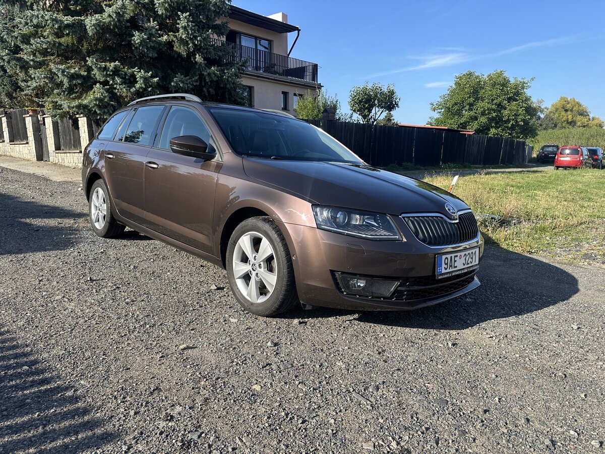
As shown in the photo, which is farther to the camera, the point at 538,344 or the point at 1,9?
the point at 1,9

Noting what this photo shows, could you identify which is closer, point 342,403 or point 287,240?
point 342,403

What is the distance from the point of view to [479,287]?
4.20 metres

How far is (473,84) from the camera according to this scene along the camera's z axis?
39.5 metres

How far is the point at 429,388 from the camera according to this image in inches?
95.6

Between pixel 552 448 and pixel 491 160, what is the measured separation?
106 feet

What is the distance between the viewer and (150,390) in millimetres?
2275

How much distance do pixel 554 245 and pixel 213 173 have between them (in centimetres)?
499

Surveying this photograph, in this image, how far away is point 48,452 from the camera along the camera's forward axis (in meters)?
1.78

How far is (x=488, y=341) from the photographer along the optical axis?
3.06 meters

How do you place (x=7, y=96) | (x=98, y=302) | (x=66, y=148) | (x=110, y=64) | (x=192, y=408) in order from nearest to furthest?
(x=192, y=408)
(x=98, y=302)
(x=110, y=64)
(x=66, y=148)
(x=7, y=96)

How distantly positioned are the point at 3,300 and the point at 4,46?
1876cm

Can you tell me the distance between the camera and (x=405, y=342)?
2.98m

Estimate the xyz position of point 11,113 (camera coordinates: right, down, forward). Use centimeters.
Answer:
(-1314, -511, 1917)

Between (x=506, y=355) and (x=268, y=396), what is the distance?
1658 mm

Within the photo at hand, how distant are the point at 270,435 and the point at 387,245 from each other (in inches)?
55.7

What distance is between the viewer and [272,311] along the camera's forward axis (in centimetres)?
315

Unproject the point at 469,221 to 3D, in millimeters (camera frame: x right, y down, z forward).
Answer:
(1375, -48, 3504)

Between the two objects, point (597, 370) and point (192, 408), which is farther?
point (597, 370)

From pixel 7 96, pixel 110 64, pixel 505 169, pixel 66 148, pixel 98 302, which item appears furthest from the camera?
pixel 505 169

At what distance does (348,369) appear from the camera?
259 cm

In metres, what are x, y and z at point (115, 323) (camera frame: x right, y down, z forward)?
(-1.35, 0.69, 3.07)

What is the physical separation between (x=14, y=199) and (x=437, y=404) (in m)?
8.72
